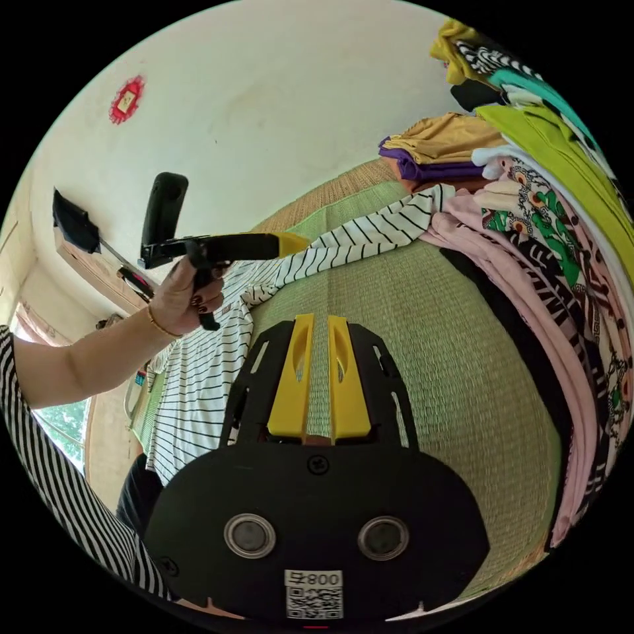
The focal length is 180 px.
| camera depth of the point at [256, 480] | 3.9 centimeters |
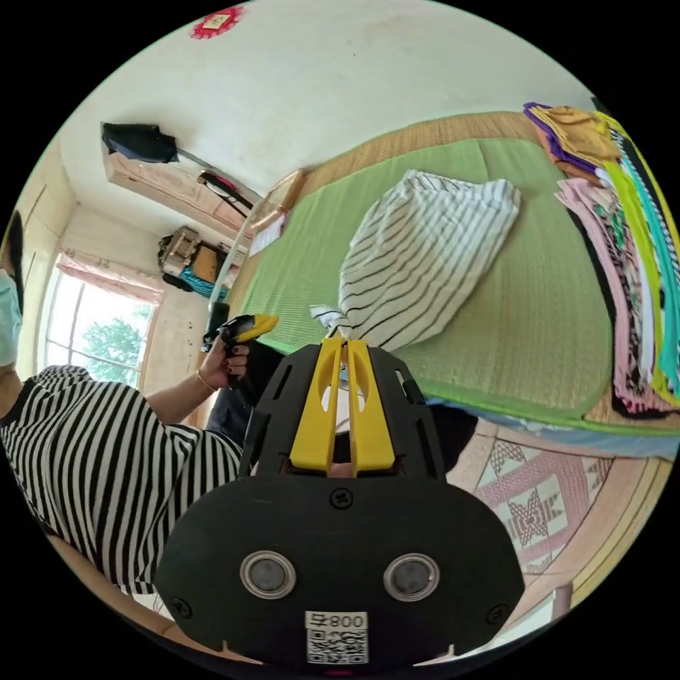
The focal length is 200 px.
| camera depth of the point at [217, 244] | 230.2 centimeters |
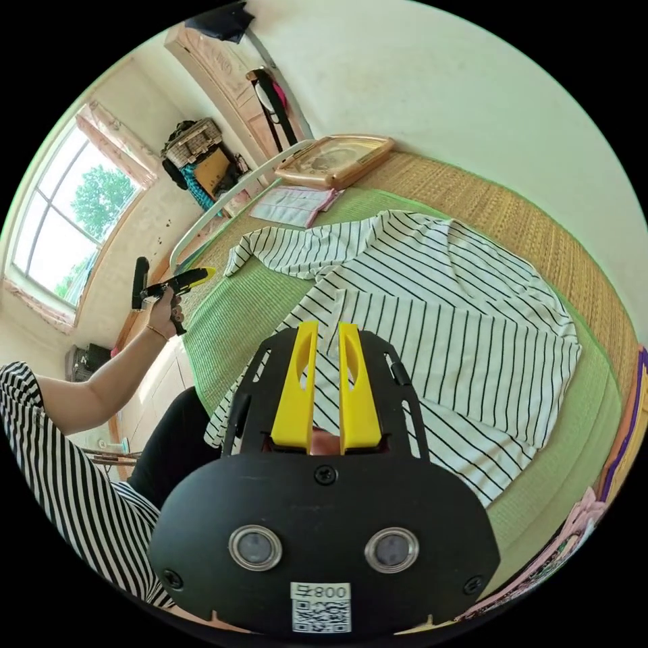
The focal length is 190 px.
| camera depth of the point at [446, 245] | 38.8 centimeters |
